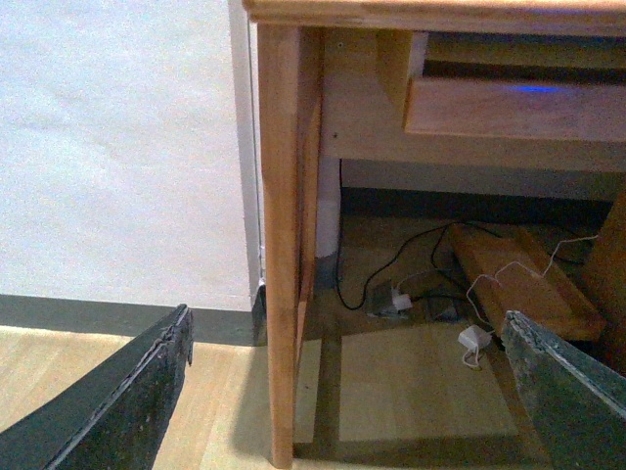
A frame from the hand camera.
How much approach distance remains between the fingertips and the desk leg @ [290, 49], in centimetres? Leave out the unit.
29
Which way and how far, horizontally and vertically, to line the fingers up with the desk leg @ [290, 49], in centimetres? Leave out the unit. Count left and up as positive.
3, 4
